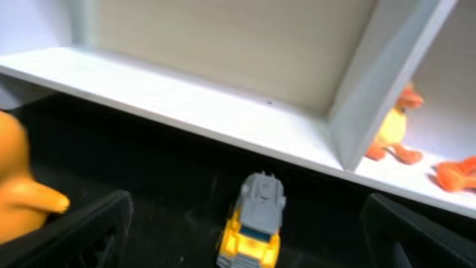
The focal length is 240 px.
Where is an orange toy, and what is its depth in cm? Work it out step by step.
Location: (455, 172)
Endpoints: (455, 162), (460, 190)
Span in pixels = √((460 − 455)² + (190 − 162)²) = 28 px
Actual span ≈ 3.9 cm
Depth = focal length × actual span ÷ span in pixels = 240 × 3.9 ÷ 28 = 33.4 cm
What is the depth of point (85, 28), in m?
0.493
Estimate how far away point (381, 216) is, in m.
0.085
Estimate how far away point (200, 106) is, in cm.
37.3
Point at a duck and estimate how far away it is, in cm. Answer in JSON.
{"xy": [390, 134], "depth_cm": 35.9}
